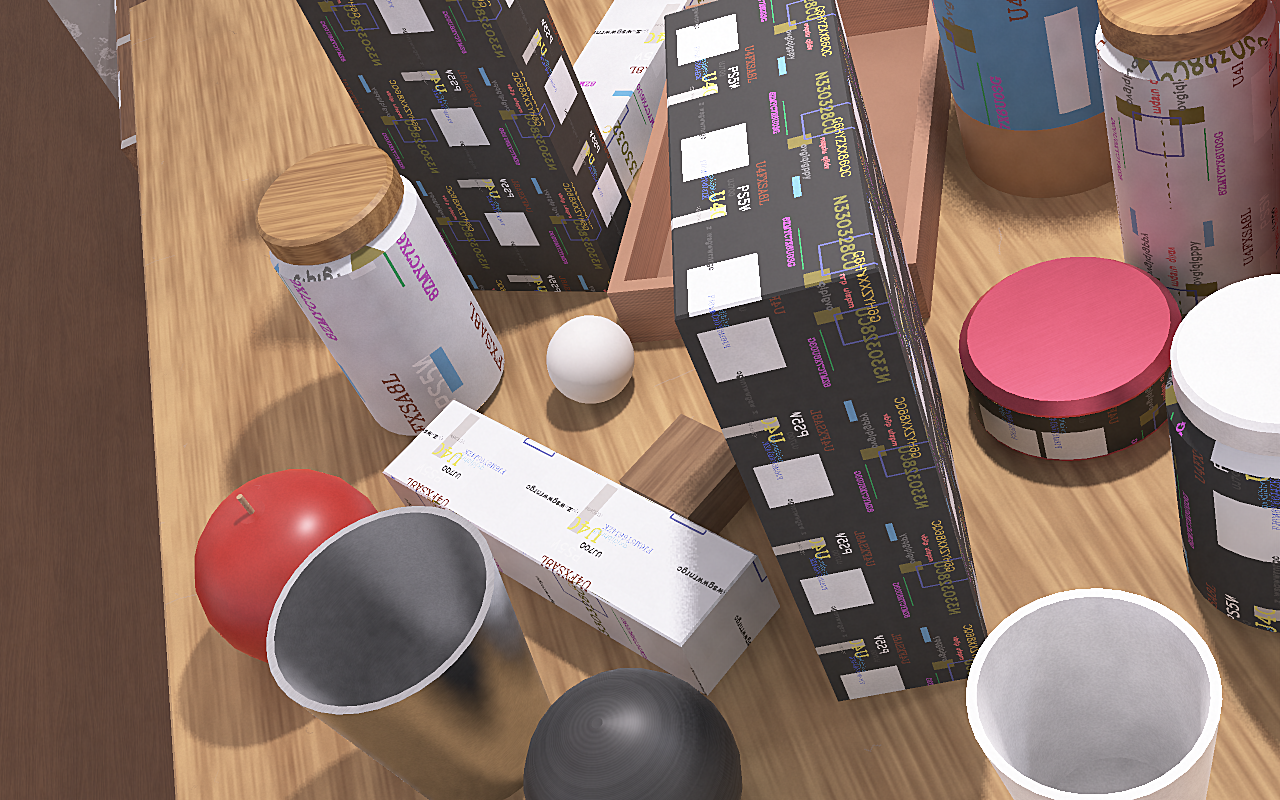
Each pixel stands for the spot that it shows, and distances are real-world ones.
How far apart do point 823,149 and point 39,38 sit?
8.974ft

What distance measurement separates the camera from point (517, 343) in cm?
75.9

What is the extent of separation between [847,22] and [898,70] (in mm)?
46

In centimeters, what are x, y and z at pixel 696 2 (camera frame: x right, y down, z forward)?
(3.1, -21.9, 85.8)

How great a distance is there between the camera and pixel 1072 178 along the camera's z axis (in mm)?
699

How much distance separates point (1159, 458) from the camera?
0.597 m

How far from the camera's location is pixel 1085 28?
25.38 inches

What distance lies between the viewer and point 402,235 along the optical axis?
2.171 ft

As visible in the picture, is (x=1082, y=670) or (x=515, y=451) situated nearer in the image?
(x=1082, y=670)

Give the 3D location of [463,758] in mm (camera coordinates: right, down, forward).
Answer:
(-63, 128, 556)

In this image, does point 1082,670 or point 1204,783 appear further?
point 1082,670

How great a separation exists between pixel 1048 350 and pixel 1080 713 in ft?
0.513

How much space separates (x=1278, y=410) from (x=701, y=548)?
0.218 m

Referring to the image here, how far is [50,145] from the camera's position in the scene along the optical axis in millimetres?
2580

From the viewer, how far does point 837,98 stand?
1.544ft

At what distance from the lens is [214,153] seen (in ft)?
3.177

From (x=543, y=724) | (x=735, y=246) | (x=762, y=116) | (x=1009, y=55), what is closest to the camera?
(x=735, y=246)

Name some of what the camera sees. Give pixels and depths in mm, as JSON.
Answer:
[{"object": "block", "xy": [690, 475], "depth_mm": 636}, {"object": "box", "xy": [592, 545], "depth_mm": 610}]
